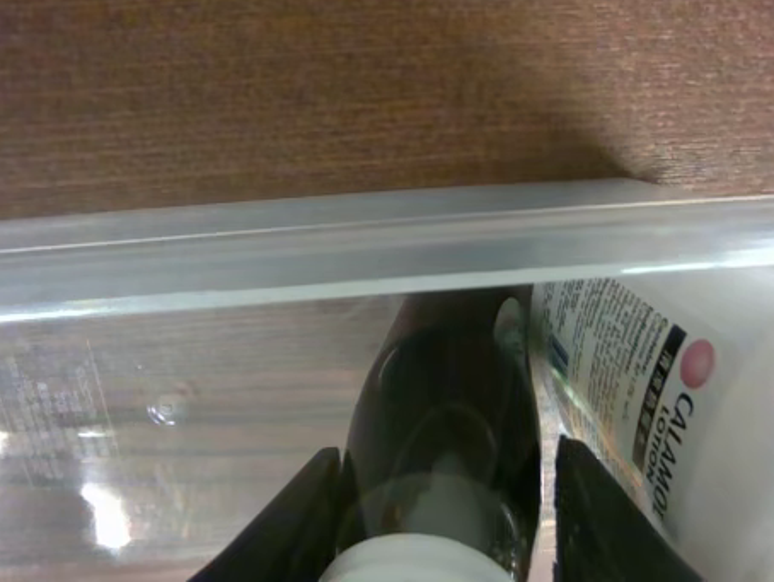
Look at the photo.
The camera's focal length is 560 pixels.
Input: is the robot's hand on the left or right of the white bottle at pixel [757, 429] in this shot?
Output: Left.
Input: Looking at the white bottle at pixel [757, 429], would the dark bottle at pixel [442, 396] have to come closer to the camera or go farther from it to end up there?
Output: Closer.
Input: In the photo, is the white bottle at pixel [757, 429] right or left of the dark bottle at pixel [442, 396]?
Output: Right.
